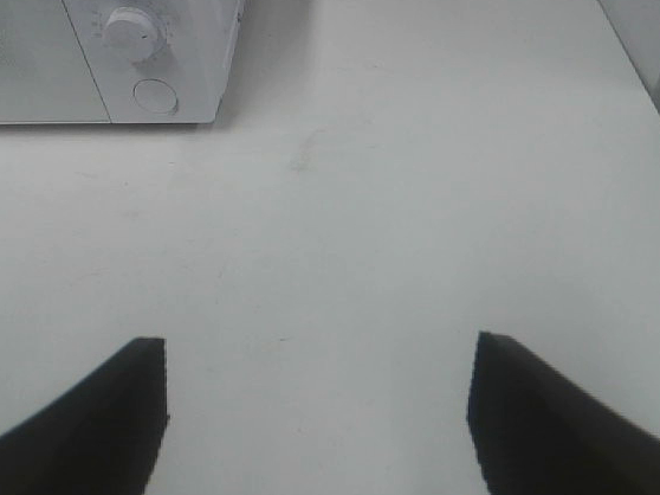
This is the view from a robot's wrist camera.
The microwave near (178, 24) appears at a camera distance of 44.0 centimetres.
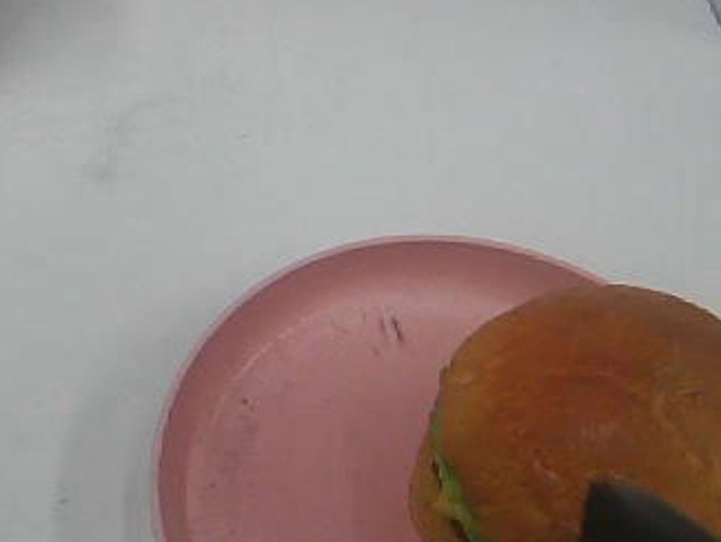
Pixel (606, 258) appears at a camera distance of 49.1 centimetres.
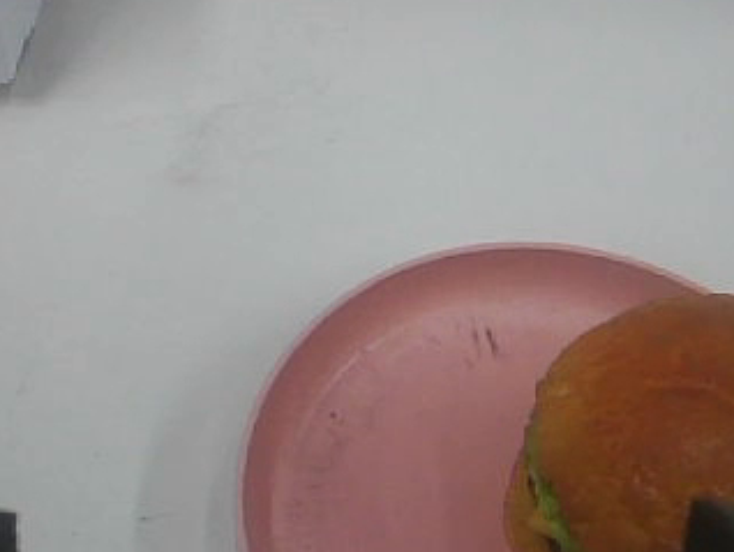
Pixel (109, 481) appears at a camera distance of 40.1 centimetres.
